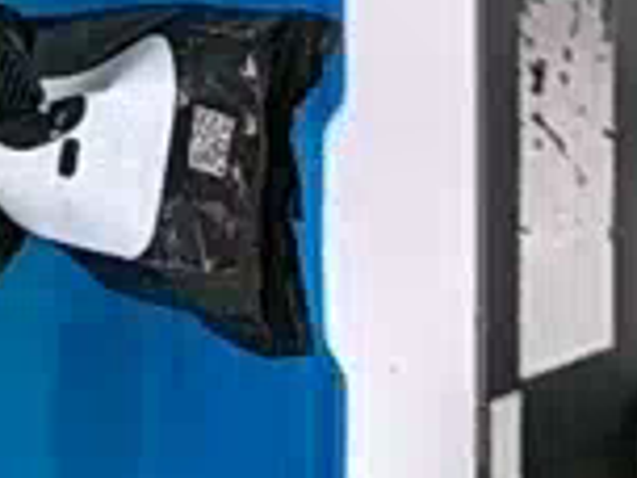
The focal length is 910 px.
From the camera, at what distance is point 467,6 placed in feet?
1.476

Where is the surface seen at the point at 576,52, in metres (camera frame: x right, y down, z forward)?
(0.570, -0.414, 1.972)

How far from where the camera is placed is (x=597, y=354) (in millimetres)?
2132

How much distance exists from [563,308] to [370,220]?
1.692m

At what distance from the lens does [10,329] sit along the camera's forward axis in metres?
0.302

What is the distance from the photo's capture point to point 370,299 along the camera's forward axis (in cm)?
41.6

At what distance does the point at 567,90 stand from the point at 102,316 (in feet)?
5.886

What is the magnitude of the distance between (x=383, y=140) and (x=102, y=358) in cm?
16.5

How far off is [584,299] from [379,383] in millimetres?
1748

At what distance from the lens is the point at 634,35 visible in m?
2.167

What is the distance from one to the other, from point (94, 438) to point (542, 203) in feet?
5.570

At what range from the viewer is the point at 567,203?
6.548 feet

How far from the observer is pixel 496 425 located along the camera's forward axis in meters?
1.859

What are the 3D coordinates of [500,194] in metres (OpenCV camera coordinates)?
(0.364, -0.090, 1.809)

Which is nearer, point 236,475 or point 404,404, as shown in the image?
point 236,475

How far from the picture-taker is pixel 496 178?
1.790 meters

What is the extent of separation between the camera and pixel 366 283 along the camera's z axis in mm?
413

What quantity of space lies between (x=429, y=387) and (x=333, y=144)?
0.135m

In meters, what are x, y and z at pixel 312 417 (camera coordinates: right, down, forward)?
(-0.002, 0.056, 0.296)

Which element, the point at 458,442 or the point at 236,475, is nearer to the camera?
the point at 236,475
